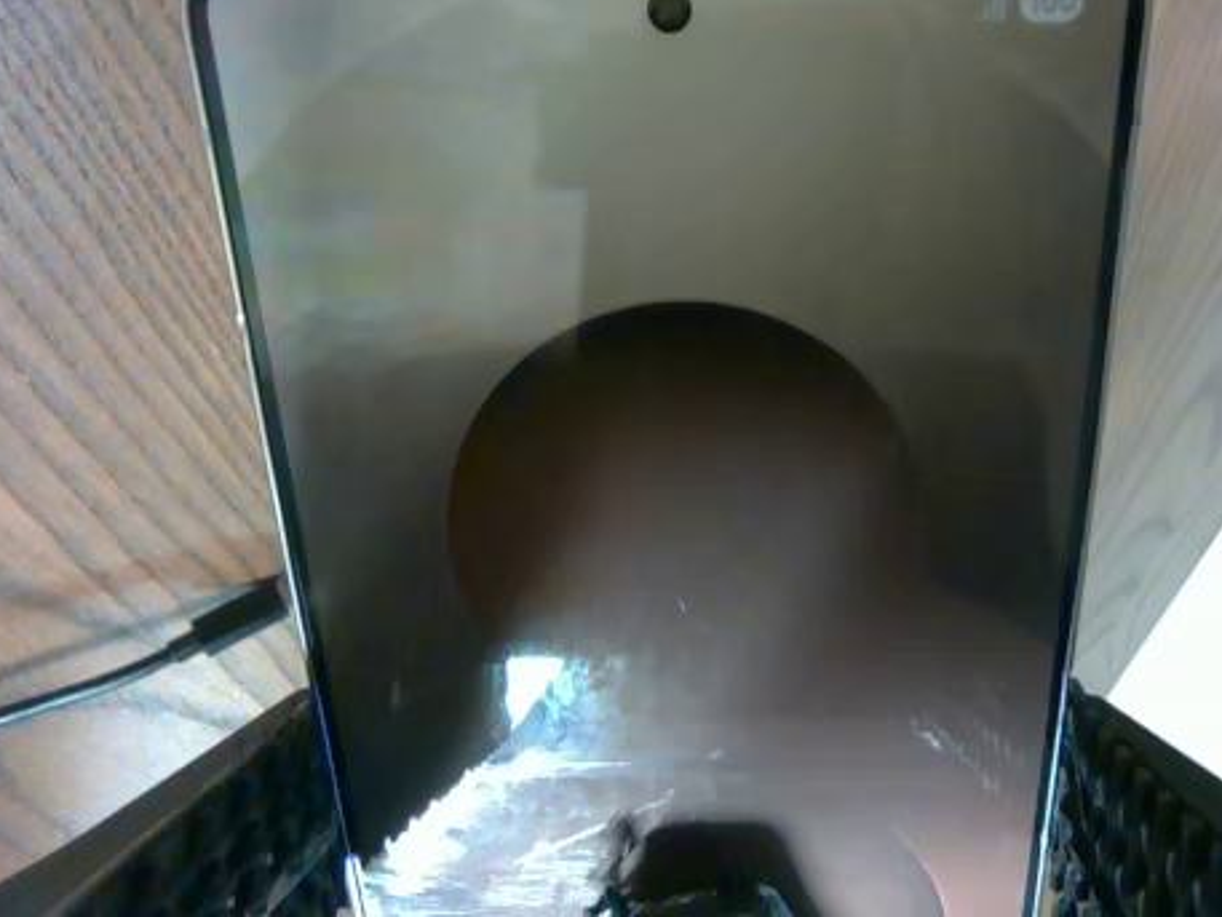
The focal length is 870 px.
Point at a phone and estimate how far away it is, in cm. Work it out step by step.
Location: (672, 212)
Edges: (263, 437), (1094, 437)
Size in the image = 1094 − 263 = 831 px
True size ≈ 7.6 cm
Depth = focal length × true size / size in the image = 870 × 7.6 / 831 = 8.0 cm
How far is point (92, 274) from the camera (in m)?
0.165
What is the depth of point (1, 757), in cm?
24.8
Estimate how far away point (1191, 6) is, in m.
0.231
